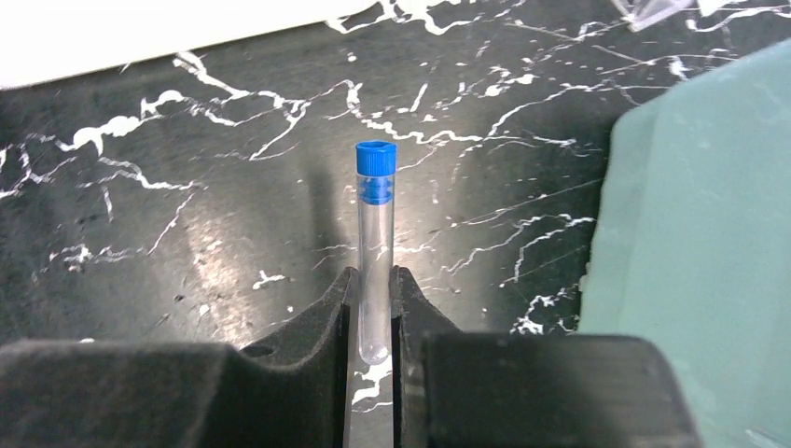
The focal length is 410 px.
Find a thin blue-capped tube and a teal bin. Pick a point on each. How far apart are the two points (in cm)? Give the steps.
Thin blue-capped tube: pixel (377, 153), depth ≈ 12.2 cm
Teal bin: pixel (687, 282), depth ≈ 17.3 cm
Gap across the image ≈ 14.0 cm
Depth gap = 17.3 - 12.2 = 5.1 cm
Total distance = √(gap across the image² + depth gap²) = √(14.0² + 5.1²) = 14.9 cm
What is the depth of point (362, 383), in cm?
22.7
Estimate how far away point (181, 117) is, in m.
0.197
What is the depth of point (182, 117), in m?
0.197
